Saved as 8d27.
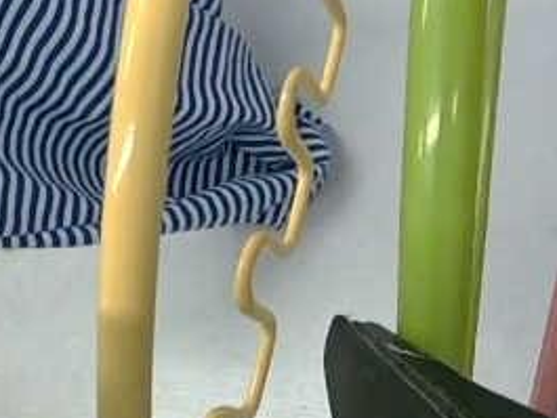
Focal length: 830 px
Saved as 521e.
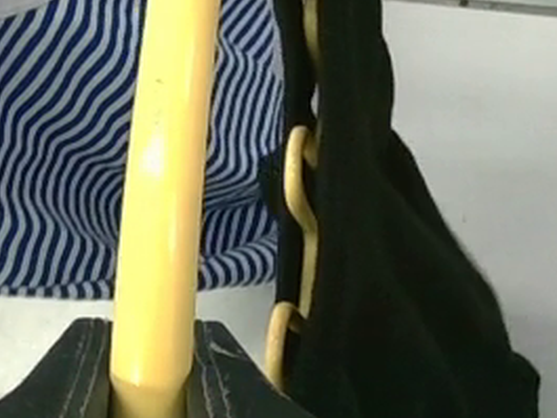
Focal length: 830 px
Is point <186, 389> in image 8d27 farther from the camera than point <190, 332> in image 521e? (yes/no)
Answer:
Yes.
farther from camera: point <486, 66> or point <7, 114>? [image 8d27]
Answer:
Point <7, 114>.
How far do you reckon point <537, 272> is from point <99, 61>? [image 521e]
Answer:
~34.5 centimeters.
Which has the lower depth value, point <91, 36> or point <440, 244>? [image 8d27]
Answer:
Point <440, 244>.
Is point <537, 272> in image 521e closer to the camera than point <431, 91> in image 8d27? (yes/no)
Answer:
No.
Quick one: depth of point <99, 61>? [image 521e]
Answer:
~41.3 centimeters.
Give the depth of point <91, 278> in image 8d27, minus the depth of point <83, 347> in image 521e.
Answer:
53.9 centimeters.
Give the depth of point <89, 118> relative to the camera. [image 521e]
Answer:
~42.2 centimeters.
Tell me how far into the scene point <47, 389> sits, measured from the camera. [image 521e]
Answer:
~9.9 centimeters.
